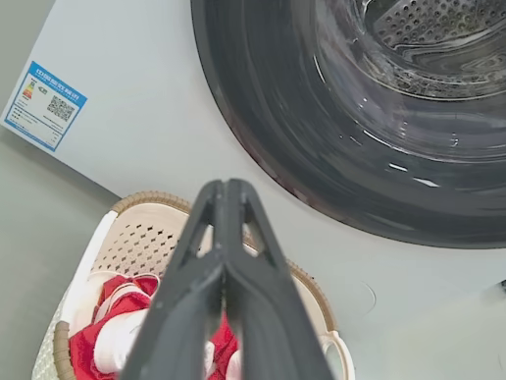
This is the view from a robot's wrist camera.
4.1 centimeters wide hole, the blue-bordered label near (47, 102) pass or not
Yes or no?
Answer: No
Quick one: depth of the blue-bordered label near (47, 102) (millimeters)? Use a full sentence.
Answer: Seen from the camera, the blue-bordered label near (47, 102) lies at a depth of 563 millimeters.
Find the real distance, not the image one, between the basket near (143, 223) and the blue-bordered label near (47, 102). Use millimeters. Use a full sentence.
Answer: A string stretched from the basket near (143, 223) to the blue-bordered label near (47, 102) would measure 188 millimeters.
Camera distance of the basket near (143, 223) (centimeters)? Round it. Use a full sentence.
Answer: In this image, the depth of the basket near (143, 223) is roughly 52 centimeters.
